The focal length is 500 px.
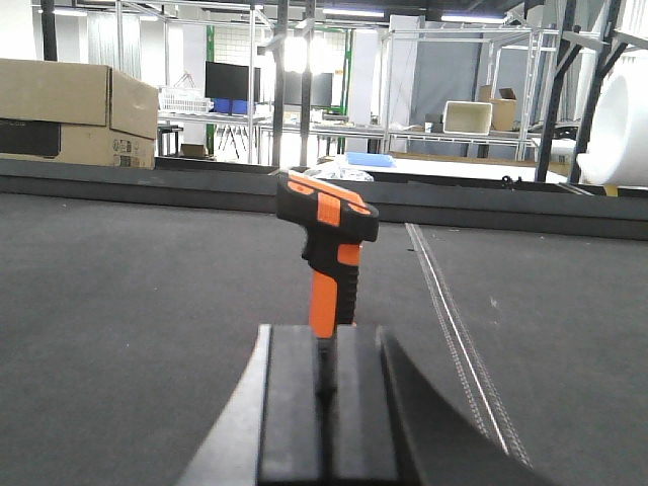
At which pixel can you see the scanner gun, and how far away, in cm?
[325, 243], 44.7 cm

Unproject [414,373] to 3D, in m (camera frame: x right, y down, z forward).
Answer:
(0.018, 0.029, 0.100)

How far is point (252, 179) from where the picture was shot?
1054 mm

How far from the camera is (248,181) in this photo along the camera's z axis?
41.52 inches

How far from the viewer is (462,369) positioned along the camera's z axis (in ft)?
1.57

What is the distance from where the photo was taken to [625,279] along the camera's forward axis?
29.91 inches

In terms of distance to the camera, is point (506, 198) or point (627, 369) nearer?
point (627, 369)

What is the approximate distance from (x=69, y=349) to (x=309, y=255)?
0.24 metres

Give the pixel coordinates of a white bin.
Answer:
(467,116)

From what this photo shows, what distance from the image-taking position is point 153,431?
36.3cm

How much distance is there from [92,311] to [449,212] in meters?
0.71

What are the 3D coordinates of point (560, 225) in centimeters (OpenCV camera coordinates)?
(47.8, -0.7, 101.6)

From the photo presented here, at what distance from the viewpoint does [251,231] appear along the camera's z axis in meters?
0.92

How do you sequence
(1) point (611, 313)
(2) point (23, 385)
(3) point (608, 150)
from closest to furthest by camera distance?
(2) point (23, 385), (1) point (611, 313), (3) point (608, 150)

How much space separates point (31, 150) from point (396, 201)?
0.80 meters

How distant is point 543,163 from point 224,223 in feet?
4.86

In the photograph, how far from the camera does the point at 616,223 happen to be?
100.7cm

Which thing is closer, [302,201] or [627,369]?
[302,201]

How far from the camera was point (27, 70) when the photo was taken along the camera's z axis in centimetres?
106.3
